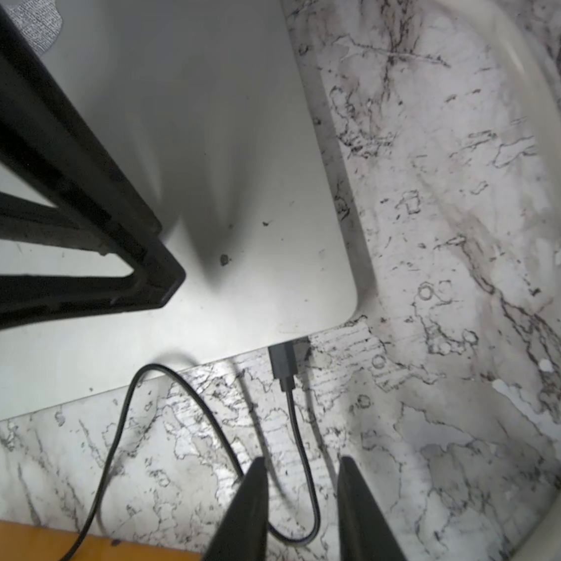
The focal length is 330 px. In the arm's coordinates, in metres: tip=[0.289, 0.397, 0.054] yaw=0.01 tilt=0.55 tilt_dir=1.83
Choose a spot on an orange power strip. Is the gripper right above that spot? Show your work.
Orange power strip: at (9, 552)
Where the gripper would land: (321, 432)
Gap right in the picture ≈ -0.129 m
Gap up in the picture ≈ -0.050 m
Picture right, in the arm's axes = (cos(yaw), sin(yaw)) = (cos(0.01), sin(0.01)) = (1.000, 0.010)
Picture up, in the arm's axes = (-sin(yaw), cos(yaw)) = (-0.010, 1.000)
Move = gap right × picture right + gap up × picture up = -0.129 × (1.000, 0.010) + (-0.050) × (-0.010, 1.000) = (-0.129, -0.051) m
Goal = tip + move = (0.289, 0.397) + (-0.129, -0.051) = (0.160, 0.346) m
Distance to move = √((-0.129)² + (-0.051)²) = 0.139 m
Lined up (within 0.02 m)? 0.139 ≥ 0.02, so no
